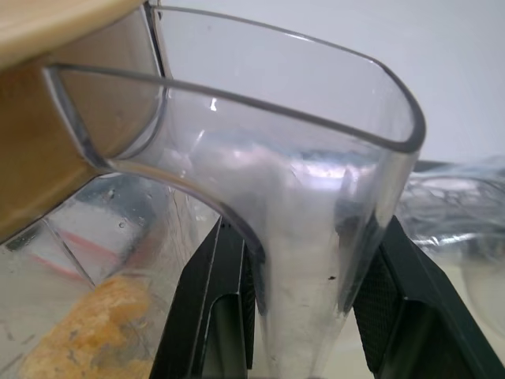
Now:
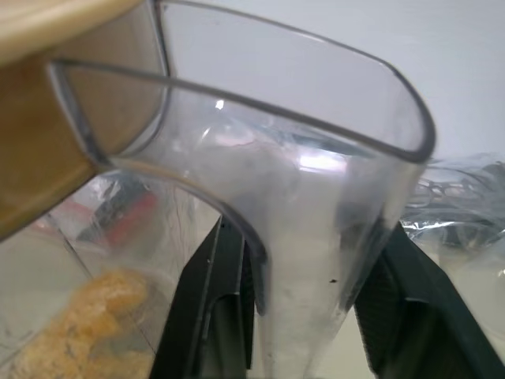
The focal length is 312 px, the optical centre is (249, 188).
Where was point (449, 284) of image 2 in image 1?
on the gripper
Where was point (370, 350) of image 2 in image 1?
on the gripper
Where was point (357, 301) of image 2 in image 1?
on the gripper
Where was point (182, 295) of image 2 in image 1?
on the gripper
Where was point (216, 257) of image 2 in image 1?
on the gripper
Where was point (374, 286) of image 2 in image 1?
on the gripper
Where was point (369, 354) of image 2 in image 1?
on the gripper
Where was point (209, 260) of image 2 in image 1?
on the gripper
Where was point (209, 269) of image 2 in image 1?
on the gripper
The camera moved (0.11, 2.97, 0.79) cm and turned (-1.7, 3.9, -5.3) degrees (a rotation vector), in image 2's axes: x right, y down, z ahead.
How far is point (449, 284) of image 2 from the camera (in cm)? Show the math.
Same point in image 1: it moves with the camera, so can't triangulate
Estimated depth ≈ 6.8 cm
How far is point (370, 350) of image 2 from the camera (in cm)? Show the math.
Same point in image 1: it moves with the camera, so can't triangulate
Estimated depth ≈ 7.4 cm
